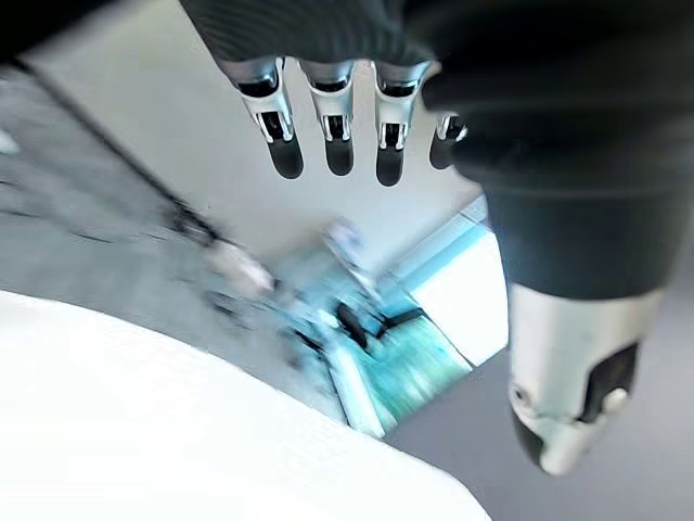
<question>Tell me how far into the scene the spot at 182,351 sits, measured from the camera. (in millimetres) Number only.</question>
<answer>256</answer>
<question>Is distance camera to the spot at 271,427 smaller than 170 millimeters? Yes or no?</question>
<answer>No.</answer>
<question>What depth does the camera see the spot at 581,366 at? (in millimetres) Number only.</question>
<answer>70</answer>
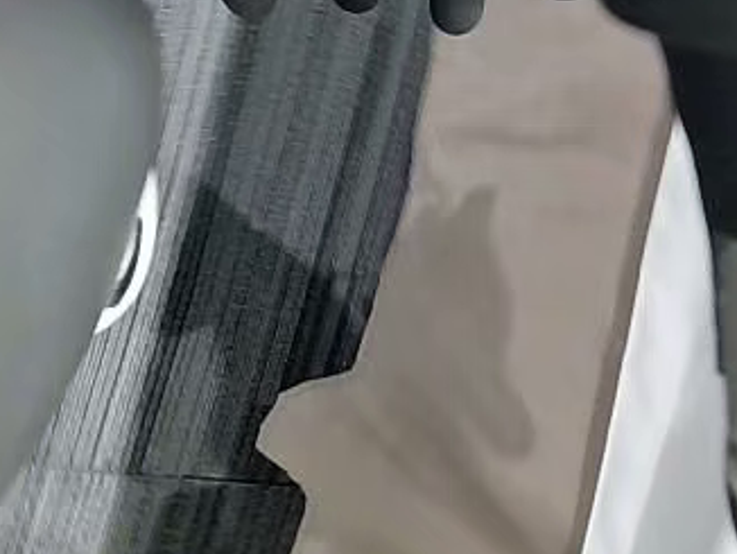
<question>Tell me how far into the scene the spot at 152,288 sits, measured from the camera. (in millimetres) Number only.</question>
<answer>634</answer>
<question>Is distance camera to the spot at 159,102 smaller than 200 millimeters? Yes or no?</question>
<answer>Yes.</answer>
<question>What depth does the camera see the spot at 281,213 at? (in millimetres) Number only.</question>
<answer>660</answer>
